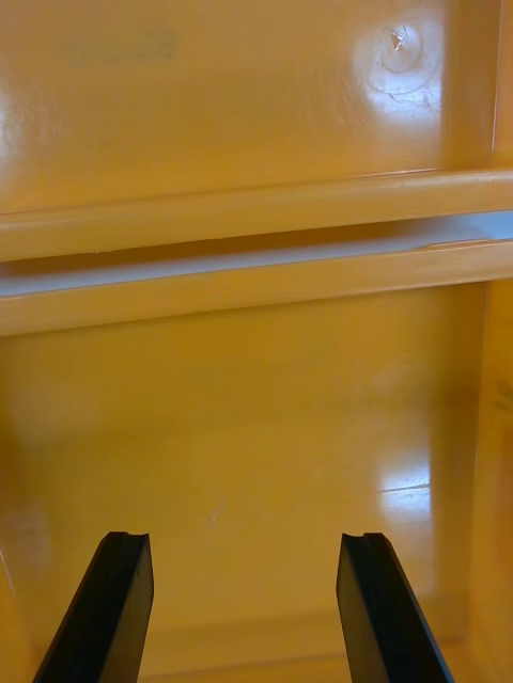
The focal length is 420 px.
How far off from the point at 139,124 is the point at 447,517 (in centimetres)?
29.3

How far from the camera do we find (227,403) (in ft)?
0.791

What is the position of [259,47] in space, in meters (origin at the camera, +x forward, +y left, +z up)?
(0.191, -0.005, 0.135)

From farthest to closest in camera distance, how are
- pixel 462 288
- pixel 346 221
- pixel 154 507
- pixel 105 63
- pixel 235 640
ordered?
pixel 235 640, pixel 154 507, pixel 462 288, pixel 105 63, pixel 346 221

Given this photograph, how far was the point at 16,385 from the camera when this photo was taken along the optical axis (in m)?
0.231

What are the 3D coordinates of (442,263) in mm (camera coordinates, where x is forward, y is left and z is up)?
(160, -74, 30)

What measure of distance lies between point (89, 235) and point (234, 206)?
5.3cm

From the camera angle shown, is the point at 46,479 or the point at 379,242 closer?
the point at 379,242

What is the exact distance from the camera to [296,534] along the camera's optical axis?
27.0cm

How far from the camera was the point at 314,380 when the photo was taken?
0.788 feet

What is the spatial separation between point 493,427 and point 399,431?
53 mm

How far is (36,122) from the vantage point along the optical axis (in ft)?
0.640

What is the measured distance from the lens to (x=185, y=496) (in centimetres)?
25.7

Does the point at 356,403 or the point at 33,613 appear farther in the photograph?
the point at 33,613

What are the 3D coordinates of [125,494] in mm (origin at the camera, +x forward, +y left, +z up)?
(254, 74, -93)

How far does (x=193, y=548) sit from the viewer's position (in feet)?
0.879

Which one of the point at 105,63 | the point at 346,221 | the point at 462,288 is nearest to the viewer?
the point at 346,221

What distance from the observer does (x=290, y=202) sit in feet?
0.493

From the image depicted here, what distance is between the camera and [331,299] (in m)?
0.227

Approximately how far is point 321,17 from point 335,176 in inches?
2.71

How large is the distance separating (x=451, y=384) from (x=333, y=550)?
0.132 m

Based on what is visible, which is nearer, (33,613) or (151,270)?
(151,270)

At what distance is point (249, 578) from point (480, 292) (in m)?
0.229
